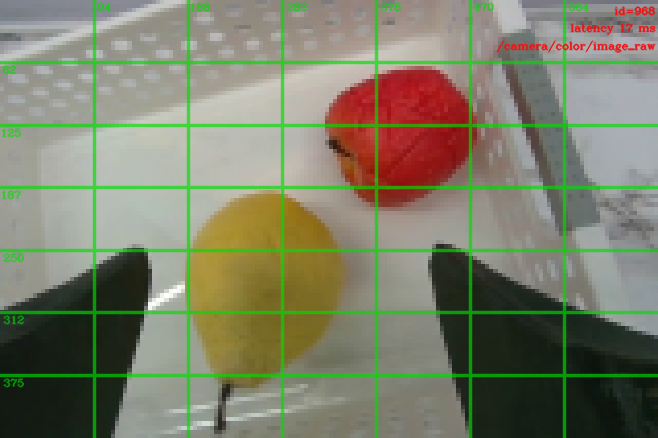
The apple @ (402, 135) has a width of 6.5 cm.
